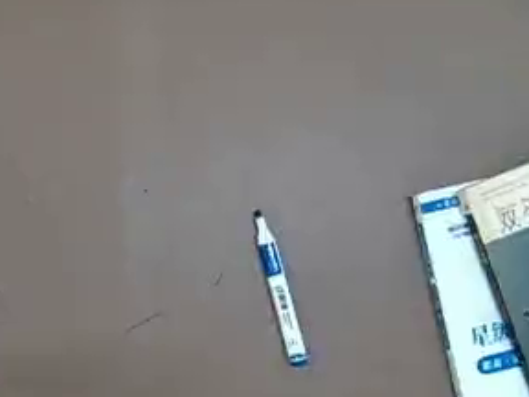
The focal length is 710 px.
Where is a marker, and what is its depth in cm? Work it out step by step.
Position in the image: (269, 250)
Endpoints: (258, 211), (300, 366)
Apparent span = sqrt((300 - 258)^2 + (366 - 211)^2) = 161 px
Actual span: about 13.7 cm
Depth = focal length * actual span / apparent span = 710 * 13.7 / 161 = 60.4 cm
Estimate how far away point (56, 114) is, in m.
0.612
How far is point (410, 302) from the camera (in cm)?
61.6
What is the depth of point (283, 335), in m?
0.609
